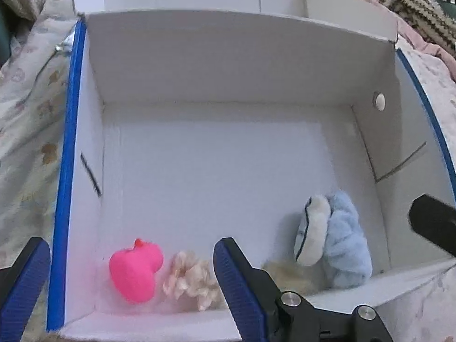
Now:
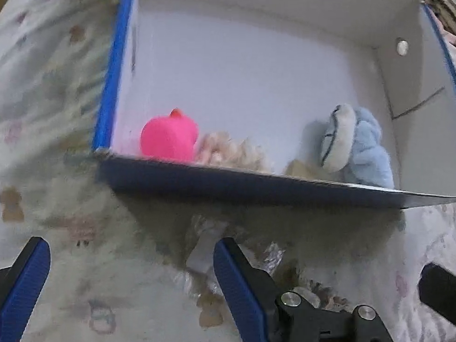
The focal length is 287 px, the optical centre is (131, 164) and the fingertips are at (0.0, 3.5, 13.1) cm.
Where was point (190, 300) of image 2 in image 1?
out of view
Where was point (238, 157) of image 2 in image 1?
[202, 280]
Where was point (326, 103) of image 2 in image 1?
[300, 188]
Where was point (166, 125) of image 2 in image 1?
[126, 260]
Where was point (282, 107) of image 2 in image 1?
[252, 208]
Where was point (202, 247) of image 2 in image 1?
out of view
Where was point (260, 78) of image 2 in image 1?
[228, 182]
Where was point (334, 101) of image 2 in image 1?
[308, 186]
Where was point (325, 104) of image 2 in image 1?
[299, 189]
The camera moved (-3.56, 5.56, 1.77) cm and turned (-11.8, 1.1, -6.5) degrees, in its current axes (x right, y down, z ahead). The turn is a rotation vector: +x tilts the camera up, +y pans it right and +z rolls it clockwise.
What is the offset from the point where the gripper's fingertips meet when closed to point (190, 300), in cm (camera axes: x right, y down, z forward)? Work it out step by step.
Match in image 1: out of view, so can't triangulate
Depth ≈ 18.9 cm
Right of the camera ≈ 4.3 cm
Down from the camera ≈ 9.8 cm
From the fingertips = (right, down, depth) - fingertips = (4.3, 9.8, 18.9) - (0.0, 3.5, 13.1) = (4.3, 6.3, 5.8) cm
Between the fingers? no
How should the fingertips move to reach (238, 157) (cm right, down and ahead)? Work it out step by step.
Match in image 1: (202, 280)
Lens distortion: too large to triangulate
Depth ≈ 20.4 cm
Right of the camera ≈ 7.9 cm
Down from the camera ≈ -0.5 cm
From the fingertips = (right, down, depth) - fingertips = (7.9, -0.5, 20.4) - (0.0, 3.5, 13.1) = (7.9, -4.0, 7.3) cm
Between the fingers? no
